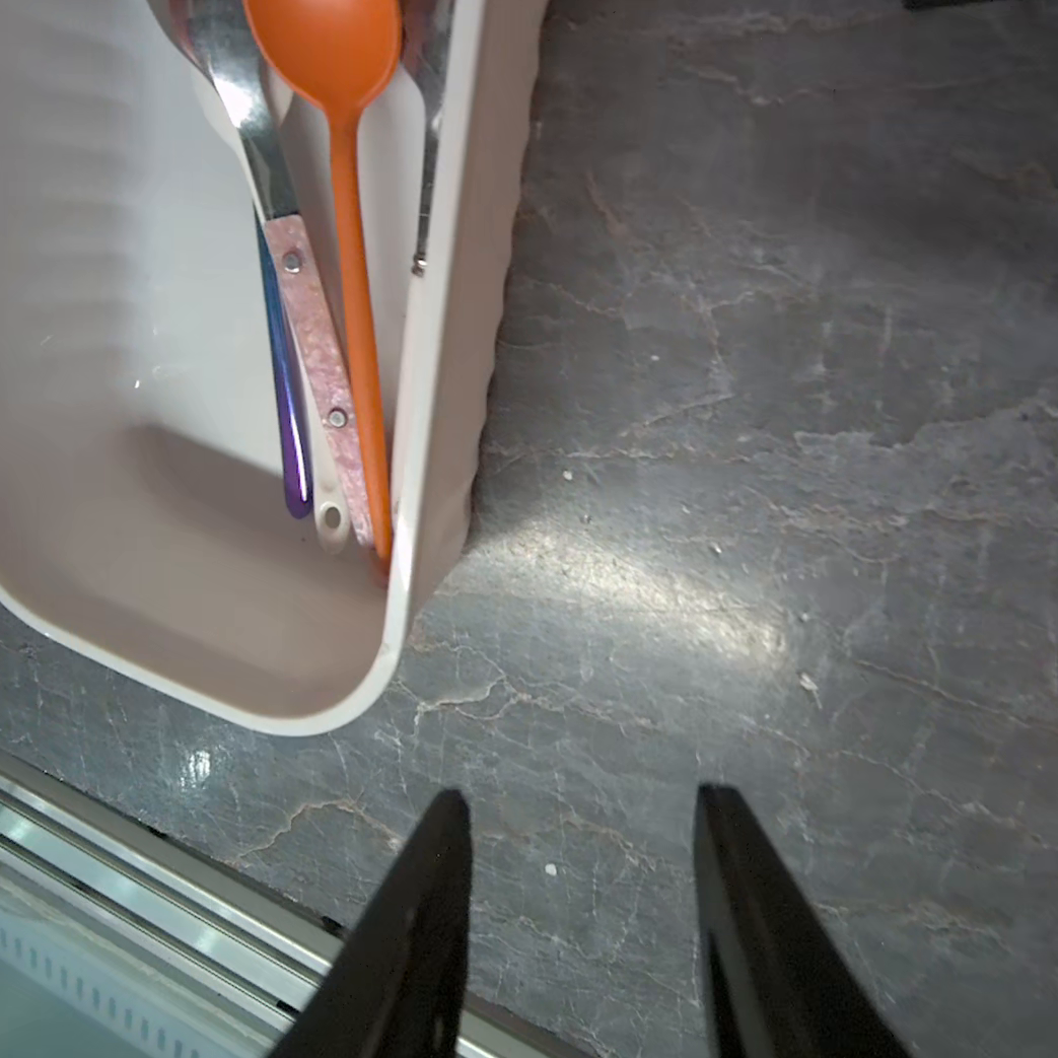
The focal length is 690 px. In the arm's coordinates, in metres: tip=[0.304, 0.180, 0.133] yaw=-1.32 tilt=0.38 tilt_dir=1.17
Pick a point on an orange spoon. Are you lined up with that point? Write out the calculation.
Orange spoon: pixel (325, 18)
Spot straight below the gripper: (707, 527)
Gap right in the image ≈ -0.103 m
Gap up in the image ≈ 0.131 m
Image right, in the arm's axes = (cos(yaw), sin(yaw)) = (cos(-1.32), sin(-1.32)) = (0.248, -0.969)
Image up, in the arm's axes = (-sin(yaw), cos(yaw)) = (0.969, 0.248)
Move = gap right · image right + gap up · image up = -0.103 · (0.248, -0.969) + 0.131 · (0.969, 0.248) = (0.101, 0.132) m
New position = tip + move = (0.304, 0.180) + (0.101, 0.132) = (0.405, 0.312) m
Length of the move = √(0.101² + 0.132²) = 0.166 m
Lined up (within 0.02 m)? 0.166 ≥ 0.02, so no
